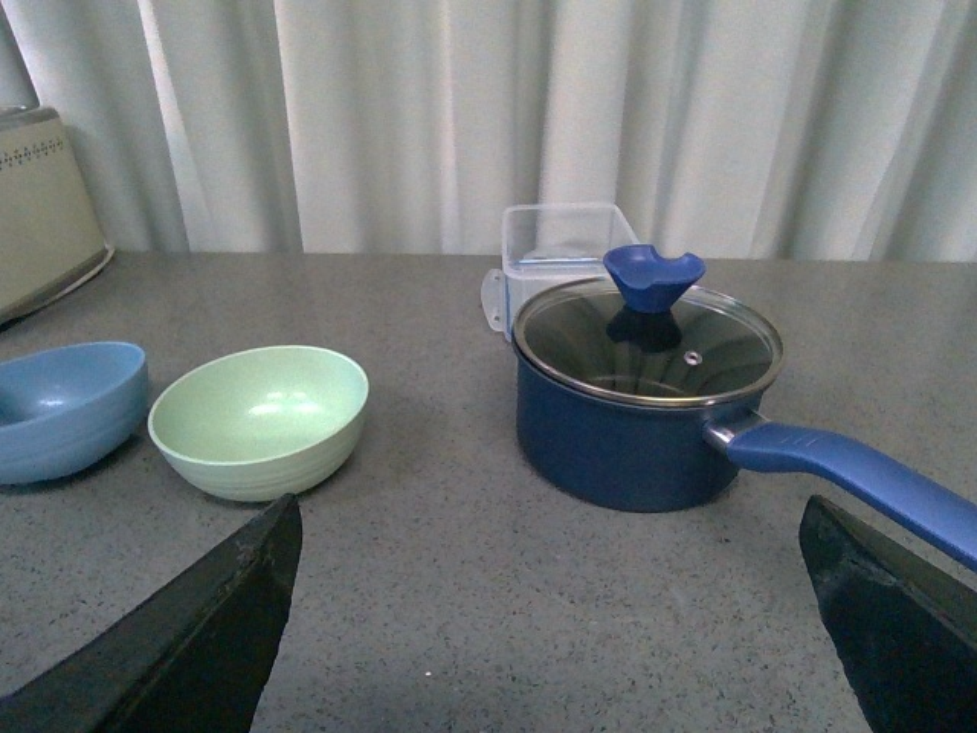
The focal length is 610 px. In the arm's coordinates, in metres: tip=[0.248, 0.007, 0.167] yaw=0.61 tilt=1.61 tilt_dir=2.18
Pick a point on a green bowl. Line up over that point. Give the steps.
Green bowl: at (260, 423)
Going straight down, the gripper lands: below the image
Gap right in the image ≈ -0.178 m
Gap up in the image ≈ 0.287 m
Image right, in the arm's axes = (cos(yaw), sin(yaw)) = (cos(0.61), sin(0.61)) = (0.820, 0.573)
Image up, in the arm's axes = (-sin(yaw), cos(yaw)) = (-0.573, 0.820)
Move = gap right × image right + gap up × image up = -0.178 × (0.820, 0.573) + 0.287 × (-0.573, 0.820) = (-0.310, 0.133) m
New position = tip + move = (0.248, 0.007) + (-0.310, 0.133) = (-0.062, 0.140) m
Length of the move = √((-0.310)² + 0.133²) = 0.337 m
Lined up before the move (within 0.02 m)? 0.337 ≥ 0.02, so no
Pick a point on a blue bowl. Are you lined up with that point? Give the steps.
Blue bowl: at (63, 419)
Going straight down, the gripper lands: below the image
Gap right in the image ≈ -0.259 m
Gap up in the image ≈ 0.216 m
Image right, in the arm's axes = (cos(yaw), sin(yaw)) = (cos(0.61), sin(0.61)) = (0.820, 0.573)
Image up, in the arm's axes = (-sin(yaw), cos(yaw)) = (-0.573, 0.820)
Move = gap right × image right + gap up × image up = -0.259 × (0.820, 0.573) + 0.216 × (-0.573, 0.820) = (-0.336, 0.029) m
New position = tip + move = (0.248, 0.007) + (-0.336, 0.029) = (-0.088, 0.036) m
Length of the move = √((-0.336)² + 0.029²) = 0.337 m
Lined up (within 0.02 m)? 0.337 ≥ 0.02, so no
